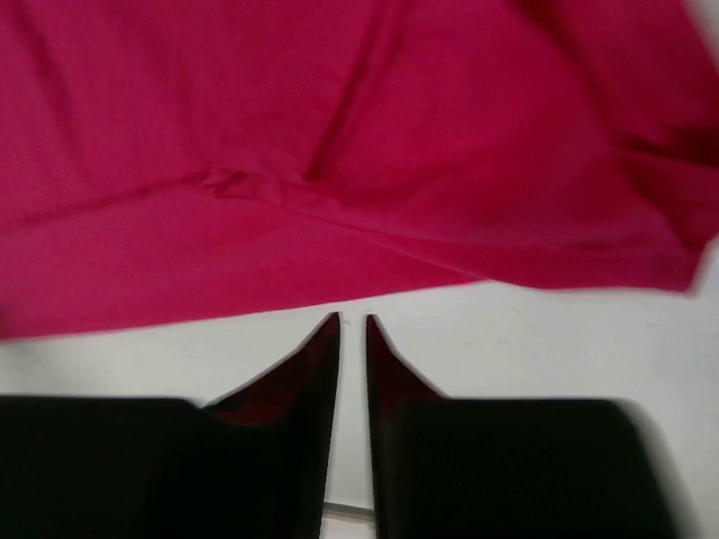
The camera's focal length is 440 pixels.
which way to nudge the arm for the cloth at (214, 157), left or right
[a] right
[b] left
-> b
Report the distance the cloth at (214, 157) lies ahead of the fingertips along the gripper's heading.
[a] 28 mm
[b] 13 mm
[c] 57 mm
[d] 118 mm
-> d
